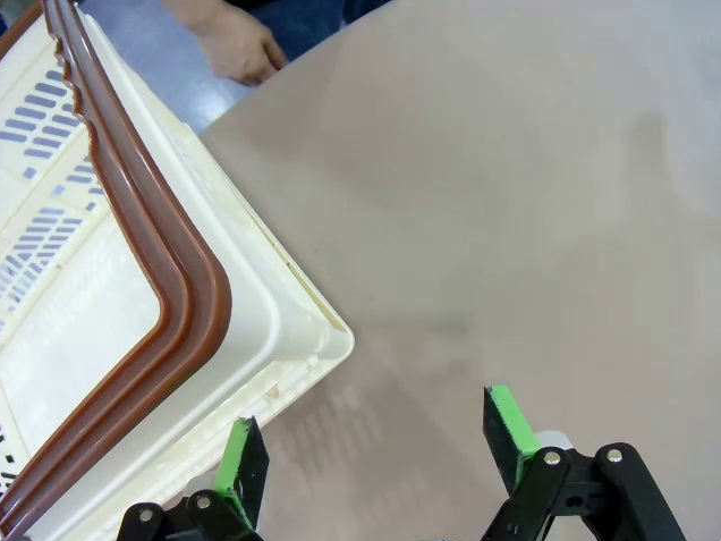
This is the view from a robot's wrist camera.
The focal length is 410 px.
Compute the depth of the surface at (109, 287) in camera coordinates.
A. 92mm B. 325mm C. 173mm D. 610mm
B. 325mm

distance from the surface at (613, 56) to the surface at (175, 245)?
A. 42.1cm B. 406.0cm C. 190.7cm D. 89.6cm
A. 42.1cm

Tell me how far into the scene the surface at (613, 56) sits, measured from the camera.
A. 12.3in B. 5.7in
A. 12.3in

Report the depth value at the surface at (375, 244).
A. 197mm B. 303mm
B. 303mm

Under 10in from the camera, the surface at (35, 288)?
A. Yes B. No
B. No

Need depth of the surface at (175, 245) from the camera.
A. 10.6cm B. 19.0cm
A. 10.6cm

